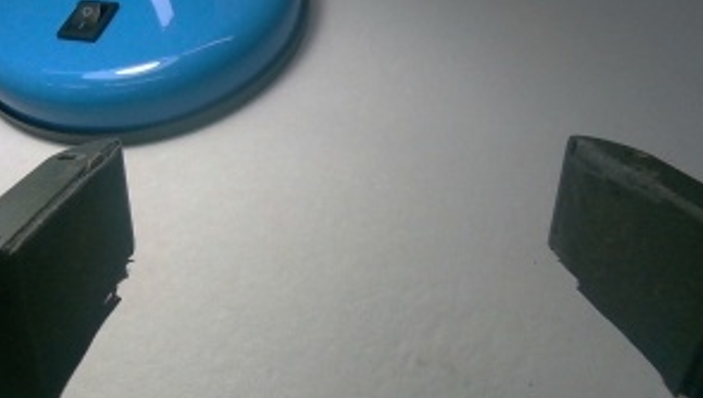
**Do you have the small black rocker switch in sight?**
Yep.

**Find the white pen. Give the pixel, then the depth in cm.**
No white pen in this image.

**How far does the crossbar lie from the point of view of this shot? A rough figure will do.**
Not visible.

